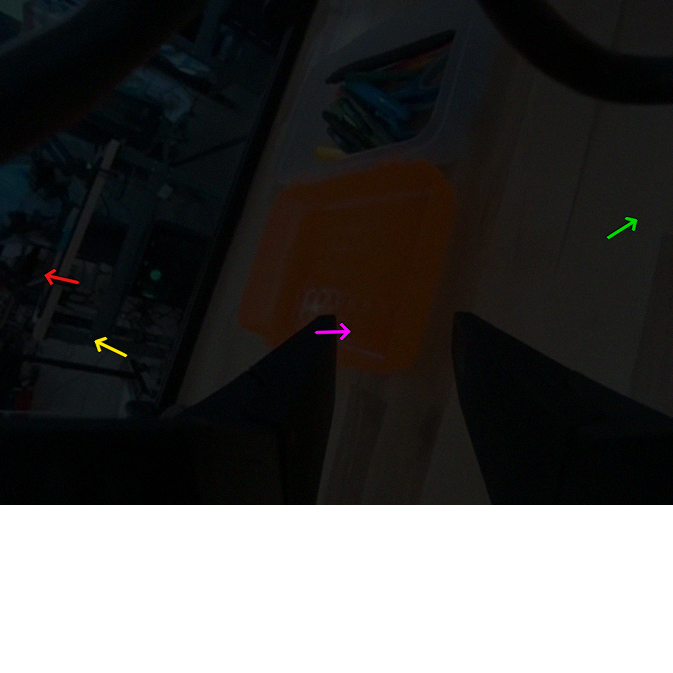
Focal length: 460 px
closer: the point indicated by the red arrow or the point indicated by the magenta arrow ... The point indicated by the magenta arrow.
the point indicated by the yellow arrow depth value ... 288 cm.
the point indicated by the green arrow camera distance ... 20 cm.
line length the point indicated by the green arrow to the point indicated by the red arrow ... 352 cm.
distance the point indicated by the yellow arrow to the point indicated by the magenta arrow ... 301 cm.
